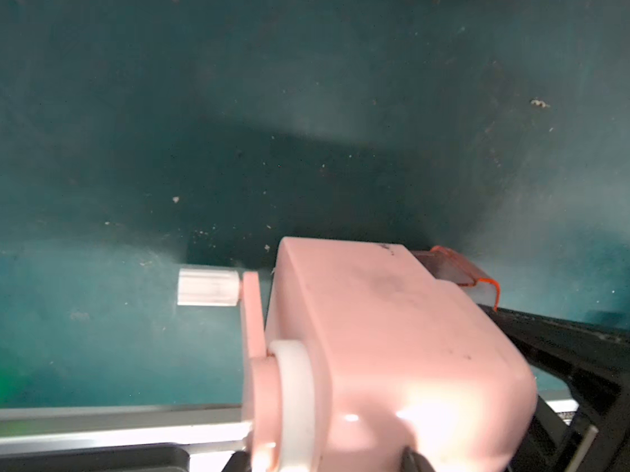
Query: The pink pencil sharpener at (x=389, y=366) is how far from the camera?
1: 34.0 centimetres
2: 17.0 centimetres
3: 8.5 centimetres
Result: 3
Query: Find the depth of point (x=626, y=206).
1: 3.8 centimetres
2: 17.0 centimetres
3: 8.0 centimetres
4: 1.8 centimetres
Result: 2
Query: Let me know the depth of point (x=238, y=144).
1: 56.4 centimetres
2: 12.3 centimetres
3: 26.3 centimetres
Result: 2
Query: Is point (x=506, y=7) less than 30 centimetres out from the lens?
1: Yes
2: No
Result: 1
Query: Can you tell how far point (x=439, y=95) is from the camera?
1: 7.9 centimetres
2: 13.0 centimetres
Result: 2
